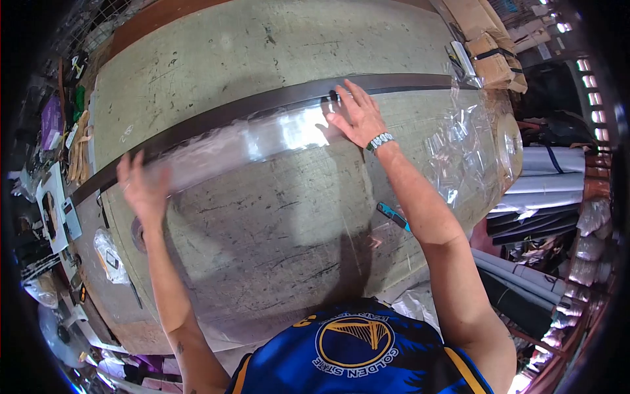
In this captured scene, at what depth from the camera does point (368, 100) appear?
403mm

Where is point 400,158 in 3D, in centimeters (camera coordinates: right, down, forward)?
(15.5, -6.8, 35.9)

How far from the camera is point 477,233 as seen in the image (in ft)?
6.18

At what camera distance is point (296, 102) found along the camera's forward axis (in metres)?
0.44

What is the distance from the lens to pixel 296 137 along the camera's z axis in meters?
0.44

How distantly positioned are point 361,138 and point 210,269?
45.5 centimetres

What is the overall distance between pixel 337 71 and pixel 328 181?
0.29 metres

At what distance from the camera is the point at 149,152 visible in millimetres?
350

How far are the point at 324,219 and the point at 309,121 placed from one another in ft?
0.76

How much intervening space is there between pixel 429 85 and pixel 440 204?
49.2cm

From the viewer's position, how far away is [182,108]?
370 millimetres

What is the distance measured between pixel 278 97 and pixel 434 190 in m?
0.39

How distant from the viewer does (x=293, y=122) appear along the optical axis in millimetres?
437

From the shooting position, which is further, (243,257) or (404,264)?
(404,264)

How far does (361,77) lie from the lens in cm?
48.0

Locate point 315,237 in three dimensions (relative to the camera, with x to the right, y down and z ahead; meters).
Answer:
(-0.008, 0.104, 0.479)

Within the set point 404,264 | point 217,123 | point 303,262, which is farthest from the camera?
point 404,264

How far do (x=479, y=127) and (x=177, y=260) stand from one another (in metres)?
1.13

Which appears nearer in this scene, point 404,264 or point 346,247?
point 346,247

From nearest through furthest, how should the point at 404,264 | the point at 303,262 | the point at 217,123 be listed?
the point at 217,123, the point at 303,262, the point at 404,264

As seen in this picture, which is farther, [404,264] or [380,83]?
[404,264]

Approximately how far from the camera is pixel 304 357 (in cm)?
19.9

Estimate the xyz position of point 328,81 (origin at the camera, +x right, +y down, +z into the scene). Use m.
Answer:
(0.024, -0.290, 0.461)
